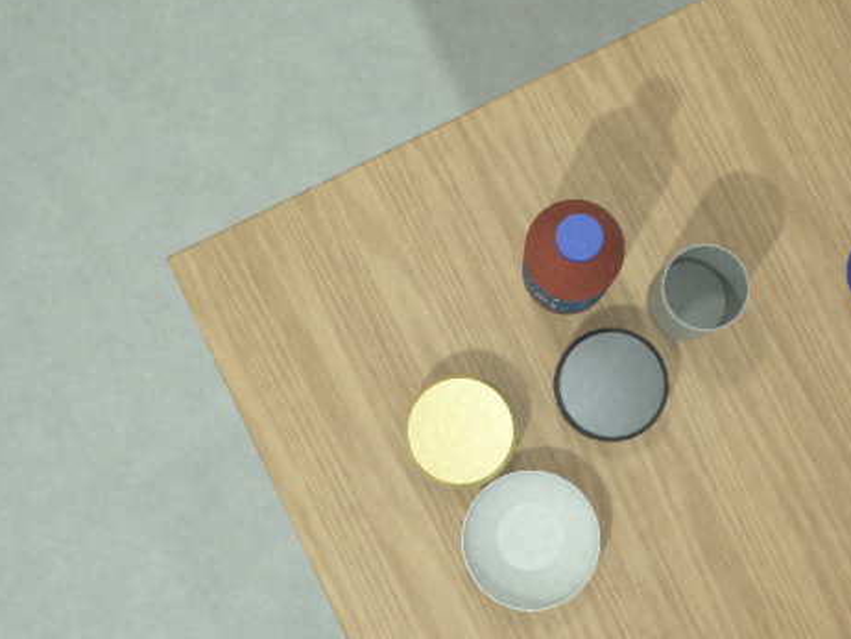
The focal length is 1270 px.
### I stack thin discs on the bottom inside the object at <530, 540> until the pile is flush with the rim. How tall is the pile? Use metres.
0.03m

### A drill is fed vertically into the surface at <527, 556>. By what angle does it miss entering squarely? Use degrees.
0 deg

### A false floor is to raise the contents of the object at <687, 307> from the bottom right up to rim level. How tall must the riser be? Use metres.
0.09m

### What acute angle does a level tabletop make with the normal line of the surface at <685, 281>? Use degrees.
90 deg

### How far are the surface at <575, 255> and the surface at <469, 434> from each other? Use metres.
0.19m

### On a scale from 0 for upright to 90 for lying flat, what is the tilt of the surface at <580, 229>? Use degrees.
90 deg

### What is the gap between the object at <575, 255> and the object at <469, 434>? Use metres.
0.07m

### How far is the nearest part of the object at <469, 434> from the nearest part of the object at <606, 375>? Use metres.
0.03m

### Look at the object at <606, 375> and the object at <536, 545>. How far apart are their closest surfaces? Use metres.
0.04m

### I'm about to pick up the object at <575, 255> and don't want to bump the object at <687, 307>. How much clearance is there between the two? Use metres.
0.03m

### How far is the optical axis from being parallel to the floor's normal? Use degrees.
6 deg

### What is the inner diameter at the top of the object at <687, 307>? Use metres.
0.06m

